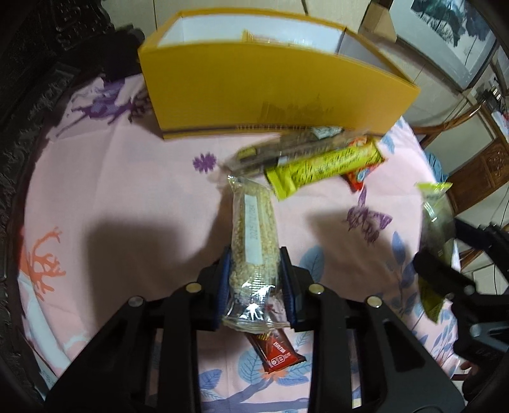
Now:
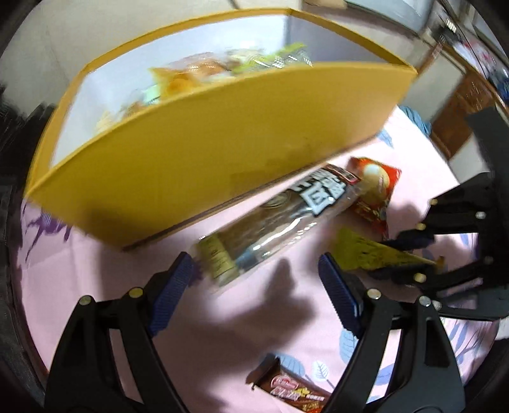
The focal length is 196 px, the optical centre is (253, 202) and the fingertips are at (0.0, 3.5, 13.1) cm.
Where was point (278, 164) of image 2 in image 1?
[296, 111]
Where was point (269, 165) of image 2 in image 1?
[290, 109]
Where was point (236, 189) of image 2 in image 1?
[262, 117]
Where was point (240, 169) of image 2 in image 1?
[271, 100]
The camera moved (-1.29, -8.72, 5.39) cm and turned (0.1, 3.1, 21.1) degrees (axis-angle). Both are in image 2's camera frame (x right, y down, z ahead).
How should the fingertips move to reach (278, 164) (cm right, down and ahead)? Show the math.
In image 1: (296, 111)
Lens distortion: too large to triangulate
Depth by eye ≈ 14.9 cm
Right of the camera = (x - centre x) * depth / focal length = (278 - 253) * 14.9 / 196 = 1.9 cm
Down from the camera = (y - centre y) * depth / focal length = (164 - 202) * 14.9 / 196 = -2.9 cm
Offset = (right, down, depth) - fingertips = (1.9, -2.9, 14.9) - (0.0, 3.5, 13.1) = (1.9, -6.4, 1.8) cm
If I closed now, would that point be between the fingertips? no
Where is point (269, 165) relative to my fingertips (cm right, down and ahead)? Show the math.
In image 1: (290, 109)
Lens distortion: too large to triangulate
Depth by eye ≈ 14.5 cm
Right of the camera = (x - centre x) * depth / focal length = (269 - 253) * 14.5 / 196 = 1.2 cm
Down from the camera = (y - centre y) * depth / focal length = (165 - 202) * 14.5 / 196 = -2.7 cm
Offset = (right, down, depth) - fingertips = (1.2, -2.7, 14.5) - (0.0, 3.5, 13.1) = (1.2, -6.2, 1.4) cm
If I closed now, would that point be between the fingertips? no
